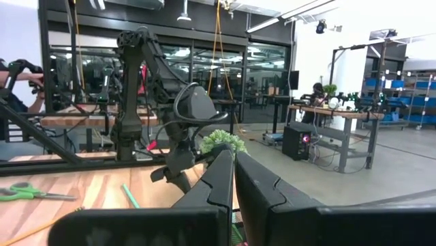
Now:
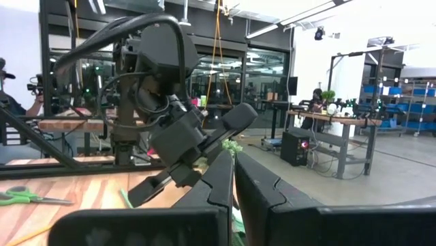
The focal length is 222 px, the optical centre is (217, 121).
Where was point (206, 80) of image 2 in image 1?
[207, 75]
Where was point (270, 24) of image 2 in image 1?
[270, 18]
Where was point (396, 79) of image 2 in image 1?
[398, 72]
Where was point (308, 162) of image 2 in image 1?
[309, 157]
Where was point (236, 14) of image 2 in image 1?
[237, 8]
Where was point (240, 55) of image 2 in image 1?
[240, 49]
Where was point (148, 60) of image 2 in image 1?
moved
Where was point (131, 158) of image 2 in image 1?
[133, 153]
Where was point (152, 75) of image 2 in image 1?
moved
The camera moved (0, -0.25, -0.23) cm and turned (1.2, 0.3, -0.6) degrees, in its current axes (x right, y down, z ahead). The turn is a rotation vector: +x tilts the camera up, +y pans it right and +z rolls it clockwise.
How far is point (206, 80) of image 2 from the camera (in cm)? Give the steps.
Same point in image 1: (207, 75)
Lens distortion: small
Without the rotation = (207, 75) rotated by (-1.2, -0.3, 0.6) degrees = (206, 80)
Parallax in x = 206 - 206 = 0 px, too small to triangulate
Depth by eye ≈ 503.0 cm
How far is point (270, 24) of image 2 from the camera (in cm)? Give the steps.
Same point in image 1: (270, 18)
Lens distortion: small
Without the rotation = (270, 18) rotated by (-1.2, -0.3, 0.6) degrees = (269, 24)
Parallax in x = 269 - 270 = -1 px, too small to triangulate
Depth by eye ≈ 529.3 cm
